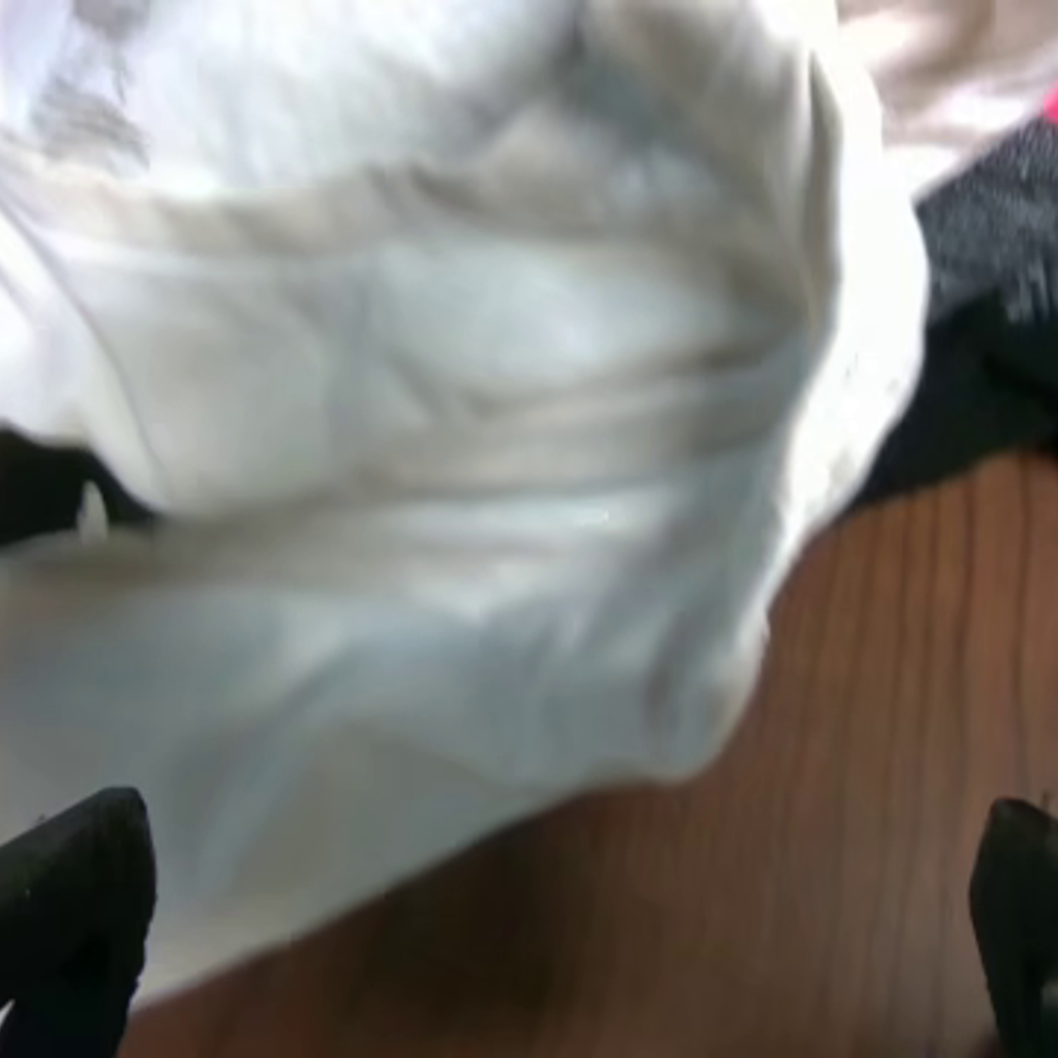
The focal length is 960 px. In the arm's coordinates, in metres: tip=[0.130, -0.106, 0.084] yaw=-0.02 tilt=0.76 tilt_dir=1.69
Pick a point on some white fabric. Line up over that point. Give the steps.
White fabric: pixel (445, 283)
Going straight down, the gripper lands at: (629, 858)
Offset right in the image ≈ -0.023 m
Offset up in the image ≈ 0.085 m
Image right, in the arm's axes = (cos(yaw), sin(yaw)) = (cos(-0.02), sin(-0.02)) = (1.000, -0.020)
Image up, in the arm's axes = (-sin(yaw), cos(yaw)) = (0.020, 1.000)
Move = offset right * image right + offset up * image up = -0.023 * (1.000, -0.020) + 0.085 * (0.020, 1.000) = (-0.021, 0.085) m
Goal = tip + move = (0.130, -0.106) + (-0.021, 0.085) = (0.109, -0.021) m
Distance to move = sqrt((-0.021)^2 + 0.085^2) = 0.088 m
Lined up already (within 0.02 m)? 0.088 >= 0.02, so no
